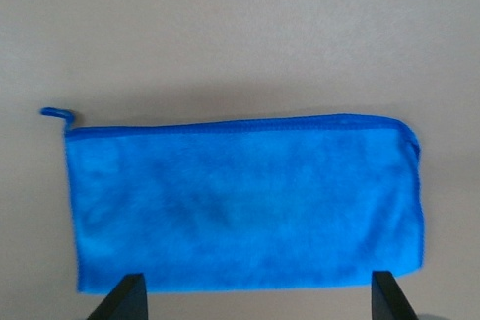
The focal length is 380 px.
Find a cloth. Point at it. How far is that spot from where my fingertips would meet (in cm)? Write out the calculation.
Where the fingertips would meet: at (259, 279), depth ≈ 16.4 cm
Cloth: at (292, 202), depth ≈ 31.1 cm
Ahead = object depth − fingertip depth = 31.1 − 16.4 = 14.7 cm
Right of the fingertips ≈ 1.7 cm
Down from the fingertips ≈ -0.9 cm
Straight-line distance = √(ahead² + right² + down²) = √(14.7² + 1.7² + (-0.9)²) = 14.8 cm
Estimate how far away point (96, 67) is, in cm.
29.7
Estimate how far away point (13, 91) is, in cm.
29.8
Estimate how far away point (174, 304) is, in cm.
33.5
